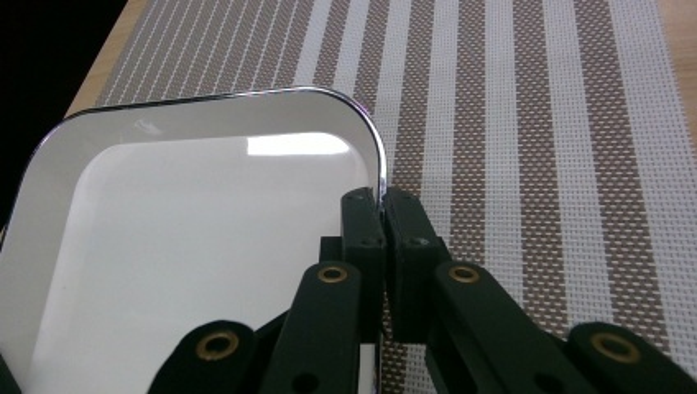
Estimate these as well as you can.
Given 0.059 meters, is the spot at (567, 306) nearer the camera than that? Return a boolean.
false

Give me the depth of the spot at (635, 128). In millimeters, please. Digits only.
116

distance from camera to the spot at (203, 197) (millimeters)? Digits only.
150

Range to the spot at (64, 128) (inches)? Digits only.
6.4

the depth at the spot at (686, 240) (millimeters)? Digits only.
100

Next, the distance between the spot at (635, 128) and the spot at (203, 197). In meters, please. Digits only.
0.161

